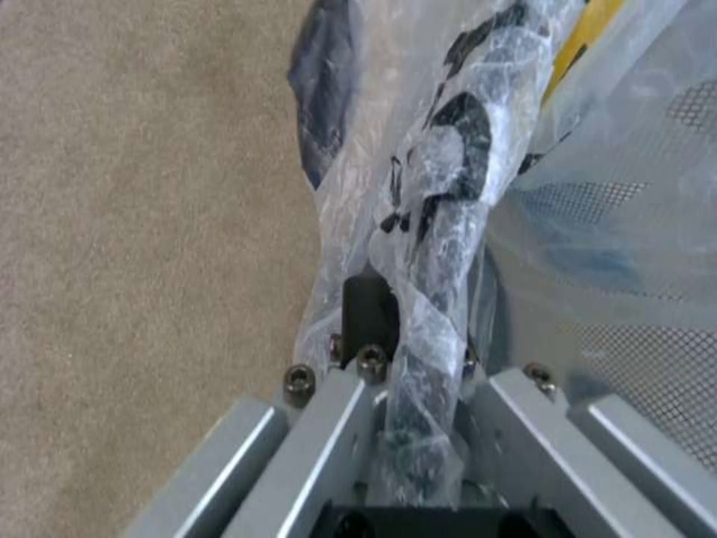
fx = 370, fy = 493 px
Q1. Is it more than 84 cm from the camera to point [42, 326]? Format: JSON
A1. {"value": false}

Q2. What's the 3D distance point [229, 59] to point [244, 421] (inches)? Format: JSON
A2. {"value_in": 17.6}

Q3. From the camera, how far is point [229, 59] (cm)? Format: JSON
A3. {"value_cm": 44.6}

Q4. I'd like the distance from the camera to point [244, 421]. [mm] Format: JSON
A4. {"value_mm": 82}

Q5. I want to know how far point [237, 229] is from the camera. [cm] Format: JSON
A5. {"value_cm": 42.9}

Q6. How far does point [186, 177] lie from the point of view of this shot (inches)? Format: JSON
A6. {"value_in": 16.7}

